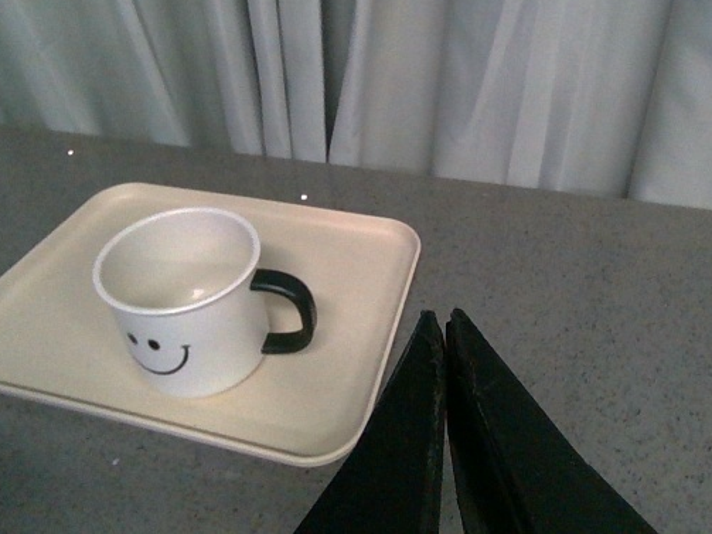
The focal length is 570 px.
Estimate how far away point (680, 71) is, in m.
0.446
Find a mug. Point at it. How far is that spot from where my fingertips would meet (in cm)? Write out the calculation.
Where the fingertips would meet: pixel (442, 327), depth ≈ 10.0 cm
Mug: pixel (181, 285), depth ≈ 38.0 cm
Forward = object depth − fingertip depth = 38.0 − 10.0 = 28.0 cm
Right of the fingertips ≈ -15.4 cm
Down from the fingertips ≈ 3.5 cm
Straight-line distance = √(forward² + right² + down²) = √(28.0² + (-15.4)² + 3.5²) = 32.1 cm
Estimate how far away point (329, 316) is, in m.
0.412
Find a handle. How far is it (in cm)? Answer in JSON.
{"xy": [276, 282], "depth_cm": 32.8}
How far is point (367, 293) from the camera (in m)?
0.432
